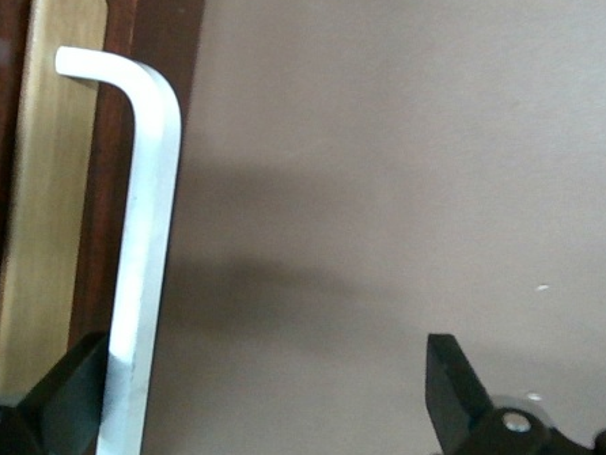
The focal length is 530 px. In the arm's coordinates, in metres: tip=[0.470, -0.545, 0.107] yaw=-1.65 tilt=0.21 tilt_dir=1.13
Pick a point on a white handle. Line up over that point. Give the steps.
White handle: pixel (147, 88)
Spot straight below the gripper: (329, 276)
Gap right in the picture ≈ -0.021 m
Gap up in the picture ≈ 0.082 m
Picture right, in the arm's axes = (cos(yaw), sin(yaw)) = (cos(-1.65), sin(-1.65)) = (-0.079, -0.997)
Picture up, in the arm's axes = (-sin(yaw), cos(yaw)) = (0.997, -0.079)
Move = gap right * picture right + gap up * picture up = -0.021 * (-0.079, -0.997) + 0.082 * (0.997, -0.079) = (0.083, 0.014) m
New position = tip + move = (0.470, -0.545) + (0.083, 0.014) = (0.553, -0.531) m
Distance to move = sqrt(0.083^2 + 0.014^2) = 0.084 m
Lined up before the move (within 0.02 m)? 0.084 >= 0.02, so no
